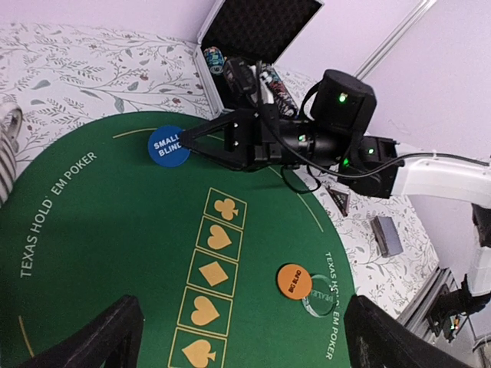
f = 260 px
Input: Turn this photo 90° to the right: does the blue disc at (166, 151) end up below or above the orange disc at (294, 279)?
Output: above
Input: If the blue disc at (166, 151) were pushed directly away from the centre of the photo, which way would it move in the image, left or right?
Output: left
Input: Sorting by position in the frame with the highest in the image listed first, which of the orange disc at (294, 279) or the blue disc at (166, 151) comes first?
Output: the blue disc
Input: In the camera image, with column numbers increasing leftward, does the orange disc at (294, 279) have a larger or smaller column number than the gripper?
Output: smaller
